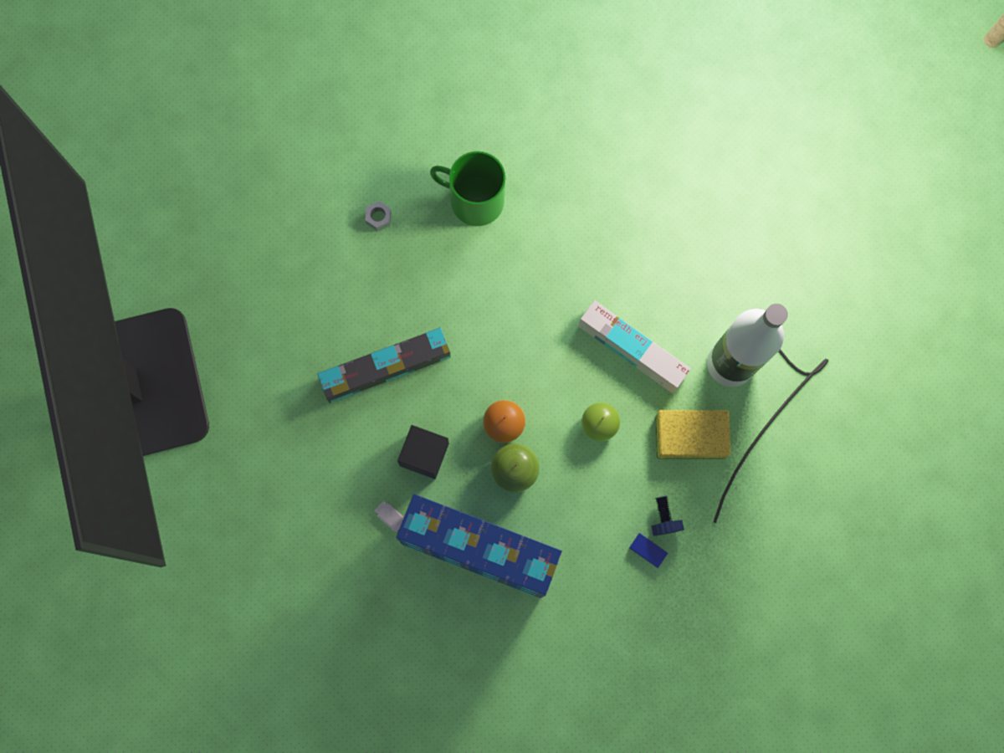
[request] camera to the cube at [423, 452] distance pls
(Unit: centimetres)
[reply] 180 centimeters
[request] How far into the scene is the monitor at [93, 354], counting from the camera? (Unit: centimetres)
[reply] 160 centimeters
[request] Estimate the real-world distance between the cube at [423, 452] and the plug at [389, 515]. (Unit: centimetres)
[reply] 12 centimeters
